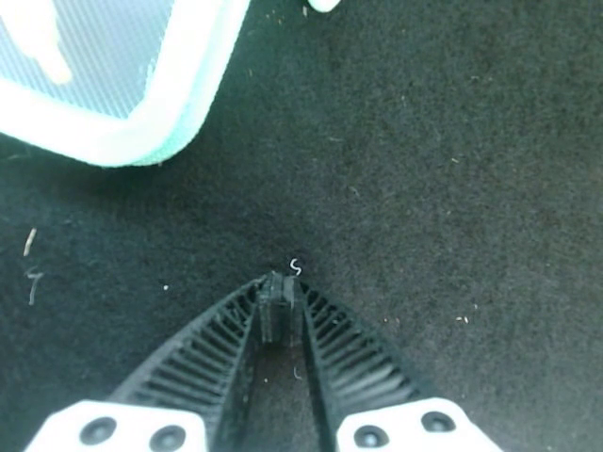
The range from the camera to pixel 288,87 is 13.5 cm.
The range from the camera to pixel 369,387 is 8.8 cm.
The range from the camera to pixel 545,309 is 13.4 cm.
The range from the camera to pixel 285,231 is 13.4 cm.
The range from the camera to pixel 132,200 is 13.5 cm.
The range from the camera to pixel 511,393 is 13.4 cm.
